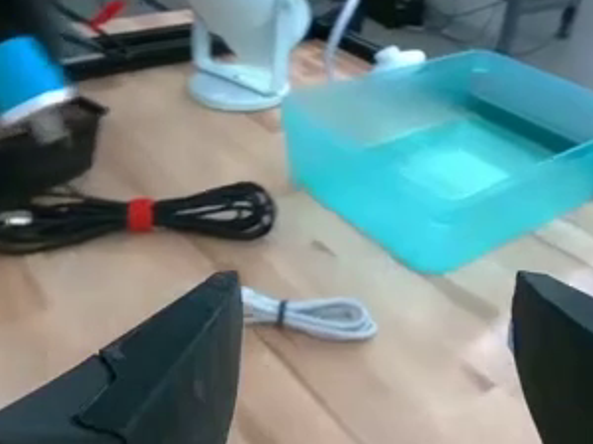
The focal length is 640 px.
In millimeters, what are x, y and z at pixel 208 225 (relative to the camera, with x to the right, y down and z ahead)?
(-60, 2, 448)

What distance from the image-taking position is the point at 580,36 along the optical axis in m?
3.64

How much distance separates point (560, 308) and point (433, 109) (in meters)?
0.56

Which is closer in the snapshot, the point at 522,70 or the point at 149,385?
the point at 149,385

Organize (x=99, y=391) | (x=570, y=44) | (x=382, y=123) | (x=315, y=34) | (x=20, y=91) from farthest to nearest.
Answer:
1. (x=570, y=44)
2. (x=315, y=34)
3. (x=382, y=123)
4. (x=20, y=91)
5. (x=99, y=391)

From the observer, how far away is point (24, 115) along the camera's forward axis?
330 millimetres

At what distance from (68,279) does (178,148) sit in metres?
0.18

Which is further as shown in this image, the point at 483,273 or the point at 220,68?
the point at 220,68

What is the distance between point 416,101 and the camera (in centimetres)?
59.9

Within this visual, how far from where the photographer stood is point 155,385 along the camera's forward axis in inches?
2.72

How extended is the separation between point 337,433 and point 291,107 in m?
0.25

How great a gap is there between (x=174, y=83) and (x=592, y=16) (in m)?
4.05

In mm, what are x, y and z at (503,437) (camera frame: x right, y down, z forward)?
(104, 108, 323)

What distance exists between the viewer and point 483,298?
41.3 cm

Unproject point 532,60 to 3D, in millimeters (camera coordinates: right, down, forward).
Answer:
(1229, -843, 3268)

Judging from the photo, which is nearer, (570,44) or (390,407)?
(390,407)

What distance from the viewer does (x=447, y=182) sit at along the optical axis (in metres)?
0.54

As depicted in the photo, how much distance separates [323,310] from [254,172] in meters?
0.19

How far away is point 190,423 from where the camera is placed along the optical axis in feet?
0.26

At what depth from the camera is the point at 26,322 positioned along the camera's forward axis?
0.38 metres

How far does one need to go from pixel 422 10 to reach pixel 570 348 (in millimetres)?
3881

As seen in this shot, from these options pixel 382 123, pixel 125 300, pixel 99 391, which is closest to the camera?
pixel 99 391

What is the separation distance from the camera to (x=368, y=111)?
56.2 centimetres
